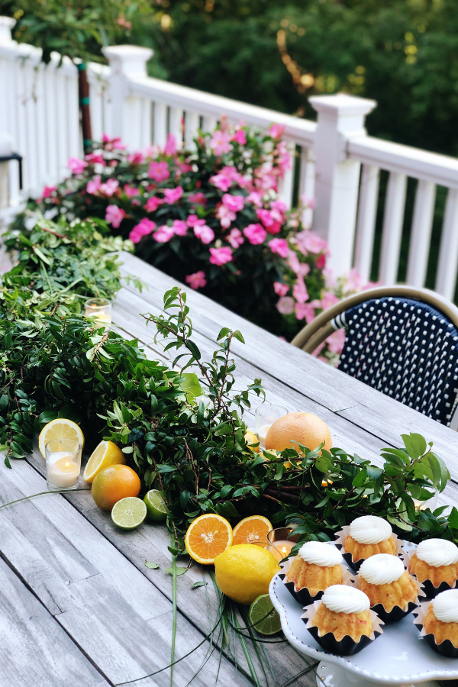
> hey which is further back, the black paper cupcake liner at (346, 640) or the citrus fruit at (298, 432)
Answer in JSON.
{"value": "citrus fruit"}
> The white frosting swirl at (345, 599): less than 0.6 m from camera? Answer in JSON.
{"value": false}
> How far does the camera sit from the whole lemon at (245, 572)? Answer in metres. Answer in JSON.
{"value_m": 1.3}
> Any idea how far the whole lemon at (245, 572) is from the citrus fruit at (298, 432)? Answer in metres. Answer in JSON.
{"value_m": 0.3}
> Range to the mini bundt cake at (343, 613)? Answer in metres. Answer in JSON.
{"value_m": 1.2}
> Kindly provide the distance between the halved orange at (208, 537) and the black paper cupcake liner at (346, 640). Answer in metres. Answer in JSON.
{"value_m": 0.3}
